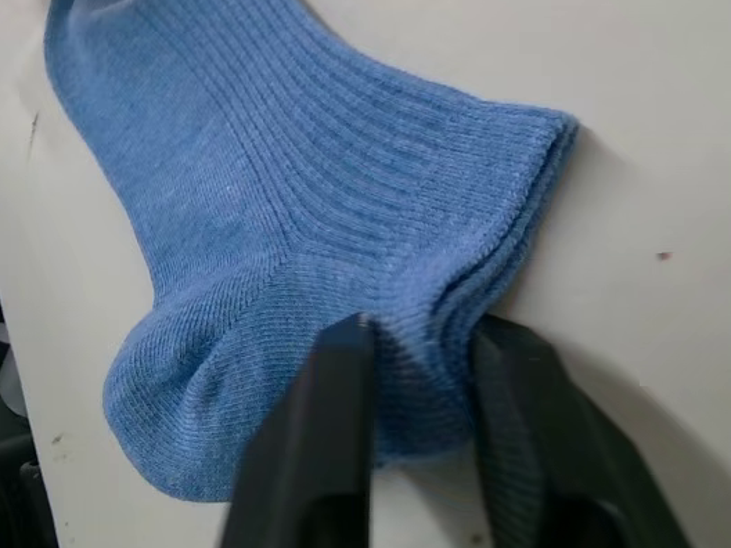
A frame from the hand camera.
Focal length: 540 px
**Using depth, how far is the surface at (130, 206) from the surface at (258, 116)?**
5.1 centimeters

**What's the camera depth reading for the surface at (604, 199)?**
8.8 centimeters

**How far is it from the surface at (604, 199) over to the surface at (658, 238)?**
1.0 centimeters

**How far away from the viewer does the surface at (655, 248) sit?**
8.3 centimeters

**How much deeper does the surface at (404, 145) sit in the image than the surface at (658, 238)?**
2.4 centimeters

